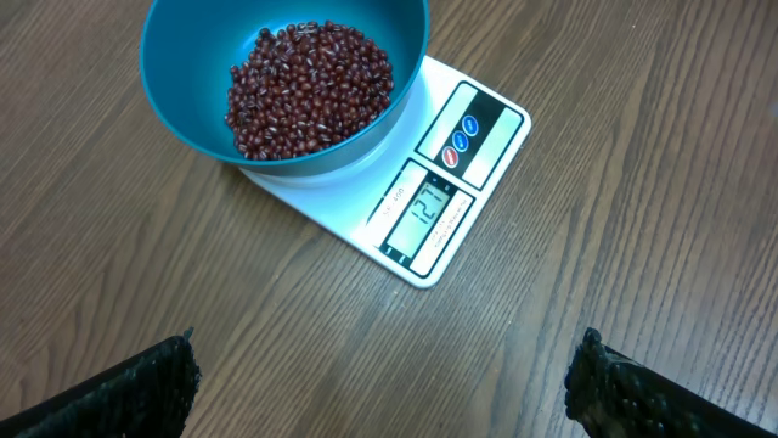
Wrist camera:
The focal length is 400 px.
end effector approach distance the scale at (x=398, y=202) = 18.3 cm
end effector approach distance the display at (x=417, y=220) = 17.5 cm
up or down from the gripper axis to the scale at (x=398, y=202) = Down
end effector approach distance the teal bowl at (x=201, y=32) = 22.0 cm
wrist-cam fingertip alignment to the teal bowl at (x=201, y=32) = Left 12.6 cm, up 7.0 cm
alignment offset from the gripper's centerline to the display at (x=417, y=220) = Right 1.9 cm, down 4.8 cm
